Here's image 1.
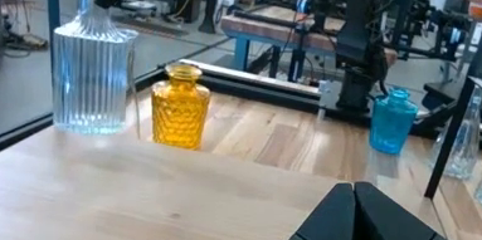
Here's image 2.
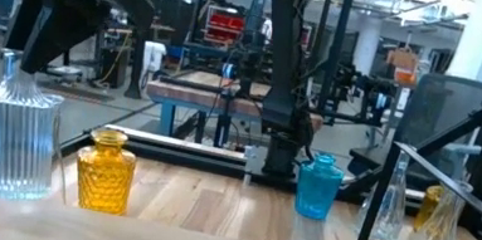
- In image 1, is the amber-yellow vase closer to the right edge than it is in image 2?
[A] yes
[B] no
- A
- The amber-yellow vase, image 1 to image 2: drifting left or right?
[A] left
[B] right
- A
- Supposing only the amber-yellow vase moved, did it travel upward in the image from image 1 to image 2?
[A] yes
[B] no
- B
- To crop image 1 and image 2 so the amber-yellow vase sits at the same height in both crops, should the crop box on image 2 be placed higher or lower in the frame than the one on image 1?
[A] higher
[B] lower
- B
